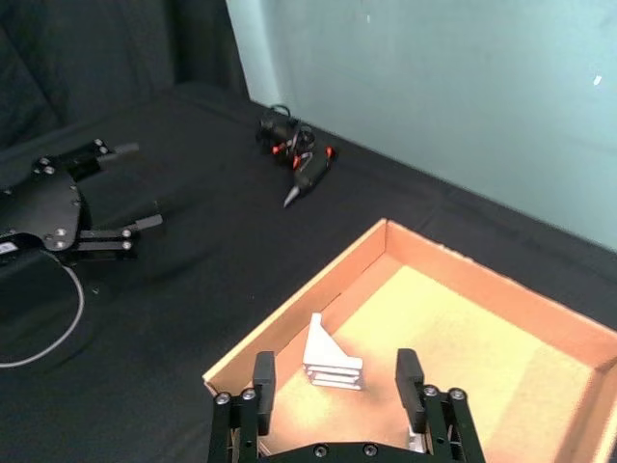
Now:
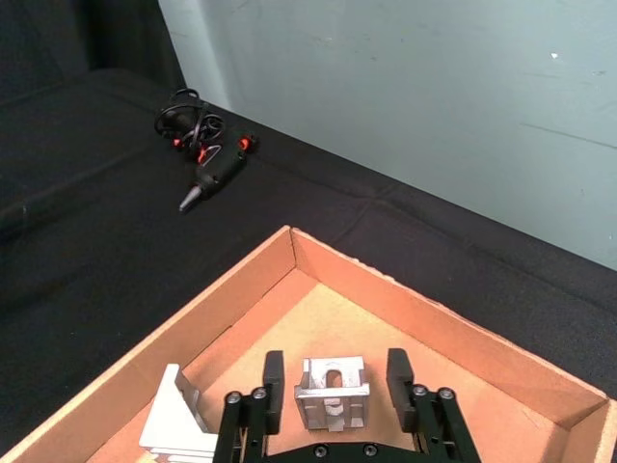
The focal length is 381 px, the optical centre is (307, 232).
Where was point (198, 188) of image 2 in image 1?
[297, 188]
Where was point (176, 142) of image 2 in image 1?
[275, 150]
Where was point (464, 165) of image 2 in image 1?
[508, 173]
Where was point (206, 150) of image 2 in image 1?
[300, 157]
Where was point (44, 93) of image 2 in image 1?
[143, 103]
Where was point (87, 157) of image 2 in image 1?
[193, 160]
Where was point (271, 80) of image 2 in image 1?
[326, 91]
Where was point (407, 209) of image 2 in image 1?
[470, 210]
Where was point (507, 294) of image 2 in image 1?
[556, 278]
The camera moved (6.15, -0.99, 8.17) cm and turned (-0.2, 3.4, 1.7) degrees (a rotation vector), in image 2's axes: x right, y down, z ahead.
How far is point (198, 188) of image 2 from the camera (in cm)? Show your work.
Match in image 1: (297, 188)
Lens distortion: small
Without the rotation = (297, 188) rotated by (0.2, -3.4, -1.7) degrees = (273, 187)
Disparity in x = 273 - 198 = 75 px
Pixels from centre = 273 - 307 = -34 px
Depth = (focal length · move right - pixels from centre · move ahead) / disparity = (381 · 6.15 - (-34) · 8.17) / 75 = (2343.15 - (-277.78)) / 75 = 2620.93 / 75 = 34.9 cm
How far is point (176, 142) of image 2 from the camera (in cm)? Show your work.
Match in image 1: (275, 150)
Lens distortion: small
Without the rotation = (275, 150) rotated by (0.2, -3.4, -1.7) degrees = (250, 149)
Disparity in x = 250 - 176 = 74 px
Pixels from centre = 250 - 307 = -57 px
Depth = (focal length · move right - pixels from centre · move ahead) / disparity = (381 · 6.15 - (-57) · 8.17) / 74 = (2343.15 - (-465.69)) / 74 = 2808.84 / 74 = 38.0 cm
